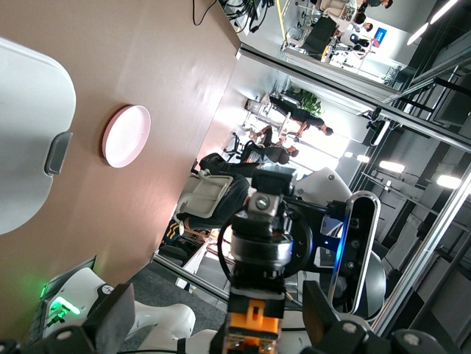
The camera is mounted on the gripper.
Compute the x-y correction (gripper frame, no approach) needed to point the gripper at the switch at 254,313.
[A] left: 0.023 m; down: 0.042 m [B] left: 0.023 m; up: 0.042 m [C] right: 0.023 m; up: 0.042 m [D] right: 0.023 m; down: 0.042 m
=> [D] right: 0.023 m; down: 0.042 m
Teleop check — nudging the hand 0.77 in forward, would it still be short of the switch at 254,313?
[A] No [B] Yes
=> [B] Yes
